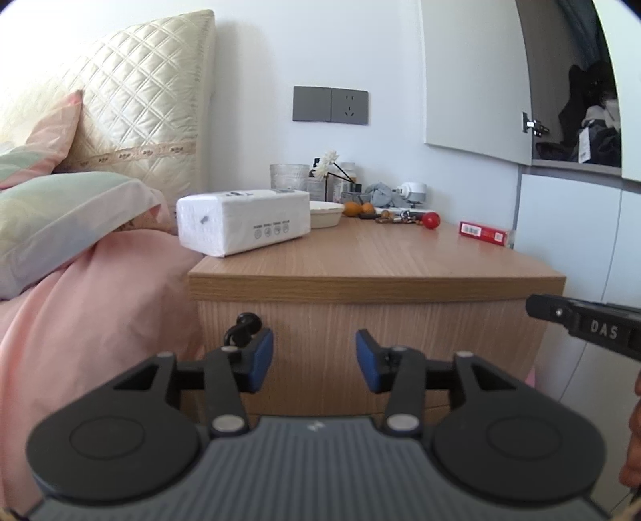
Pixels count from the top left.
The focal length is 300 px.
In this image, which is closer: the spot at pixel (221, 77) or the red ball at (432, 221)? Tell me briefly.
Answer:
The red ball at (432, 221) is closer.
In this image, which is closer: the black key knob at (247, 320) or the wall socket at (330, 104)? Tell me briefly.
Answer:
The black key knob is closer.
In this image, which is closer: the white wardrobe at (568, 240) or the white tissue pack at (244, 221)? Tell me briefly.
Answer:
The white tissue pack is closer.
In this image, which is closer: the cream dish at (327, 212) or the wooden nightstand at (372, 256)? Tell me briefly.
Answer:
The wooden nightstand is closer.
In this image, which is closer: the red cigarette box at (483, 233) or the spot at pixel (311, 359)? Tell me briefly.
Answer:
The spot at pixel (311, 359) is closer.
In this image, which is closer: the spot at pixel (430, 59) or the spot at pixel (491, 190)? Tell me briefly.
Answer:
The spot at pixel (430, 59) is closer.
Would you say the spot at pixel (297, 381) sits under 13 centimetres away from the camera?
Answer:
no
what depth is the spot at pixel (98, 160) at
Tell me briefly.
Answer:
Approximately 44.4 centimetres.
